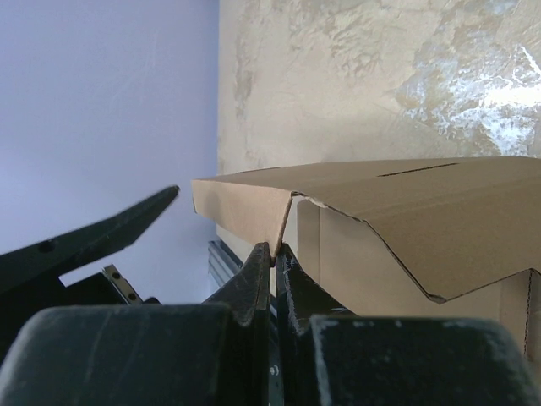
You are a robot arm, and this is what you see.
Operator: How much left-right adjustment before the fingers are lined up with the brown corrugated cardboard paper box at pixel (419, 237)? No need to be exact.
Robot: For the brown corrugated cardboard paper box at pixel (419, 237): 43 mm to the right.
